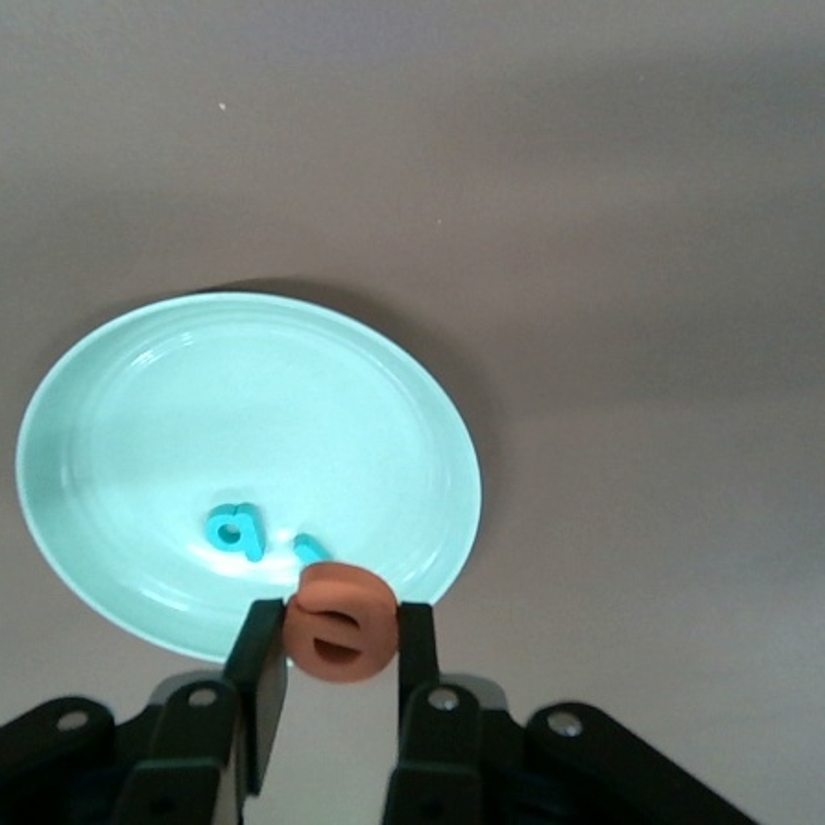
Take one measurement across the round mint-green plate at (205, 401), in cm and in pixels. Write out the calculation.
Physical size ≈ 19.4 cm
Opposite edges: (29, 525), (454, 408)
Size in pixels = √((454 - 29)² + (525 - 408)²) = 441 px
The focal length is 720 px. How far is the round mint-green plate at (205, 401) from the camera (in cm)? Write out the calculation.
Depth = focal length · physical size / size in pixels = 720 · 19.4 / 441 = 31.7 cm
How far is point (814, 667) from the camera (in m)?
0.396
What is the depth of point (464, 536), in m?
0.319
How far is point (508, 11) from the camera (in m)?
0.240
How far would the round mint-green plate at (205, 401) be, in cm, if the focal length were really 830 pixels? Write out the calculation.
Depth = focal length · physical size / size in pixels = 830 · 19.4 / 441 = 36.5 cm
